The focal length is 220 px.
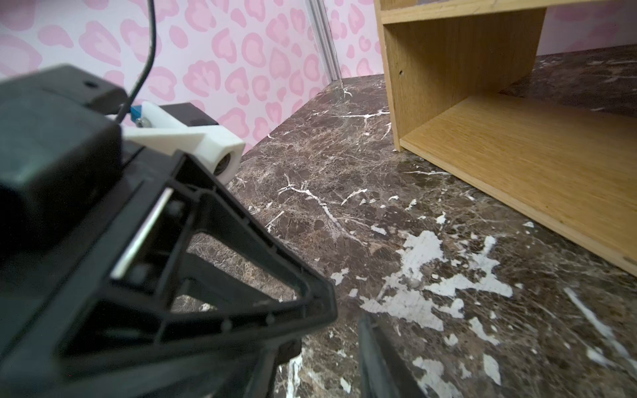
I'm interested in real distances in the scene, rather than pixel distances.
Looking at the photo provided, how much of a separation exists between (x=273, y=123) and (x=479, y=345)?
63.1 centimetres

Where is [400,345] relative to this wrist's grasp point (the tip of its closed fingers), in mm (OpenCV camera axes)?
(68, 59, 85)

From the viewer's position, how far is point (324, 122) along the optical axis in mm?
523

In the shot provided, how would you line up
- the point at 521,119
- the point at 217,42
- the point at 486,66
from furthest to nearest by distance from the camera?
the point at 217,42 > the point at 486,66 > the point at 521,119

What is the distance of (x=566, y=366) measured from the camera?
141mm

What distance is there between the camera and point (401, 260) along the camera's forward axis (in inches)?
8.98

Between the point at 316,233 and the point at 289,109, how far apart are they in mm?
494

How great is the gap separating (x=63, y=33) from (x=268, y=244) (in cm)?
55.4

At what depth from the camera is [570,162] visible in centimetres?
21.1

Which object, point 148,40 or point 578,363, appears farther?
point 148,40

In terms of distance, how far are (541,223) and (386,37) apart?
23.2 cm

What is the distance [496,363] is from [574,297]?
0.248 feet

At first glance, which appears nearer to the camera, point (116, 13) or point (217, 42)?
point (116, 13)

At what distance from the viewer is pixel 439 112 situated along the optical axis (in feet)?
1.109

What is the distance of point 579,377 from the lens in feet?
0.448

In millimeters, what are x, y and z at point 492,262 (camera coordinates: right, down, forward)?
(156, 52, 197)

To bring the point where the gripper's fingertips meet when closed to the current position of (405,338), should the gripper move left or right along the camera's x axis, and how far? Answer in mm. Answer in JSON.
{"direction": "right", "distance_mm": 72}

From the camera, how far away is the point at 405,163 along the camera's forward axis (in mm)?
326

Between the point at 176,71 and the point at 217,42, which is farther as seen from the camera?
the point at 217,42

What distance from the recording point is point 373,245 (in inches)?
9.89

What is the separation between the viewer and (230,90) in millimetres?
556

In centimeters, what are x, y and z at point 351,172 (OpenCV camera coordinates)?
(5.6, -4.1, 35.6)

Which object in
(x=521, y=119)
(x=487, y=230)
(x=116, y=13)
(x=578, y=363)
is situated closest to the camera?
(x=578, y=363)

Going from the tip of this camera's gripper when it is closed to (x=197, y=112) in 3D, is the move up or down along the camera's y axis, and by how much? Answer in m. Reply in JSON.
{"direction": "up", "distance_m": 0.100}

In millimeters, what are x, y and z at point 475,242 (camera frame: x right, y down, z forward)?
(153, 38, 213)

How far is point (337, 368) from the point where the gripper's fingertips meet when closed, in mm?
121

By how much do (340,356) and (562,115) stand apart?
34.3 centimetres
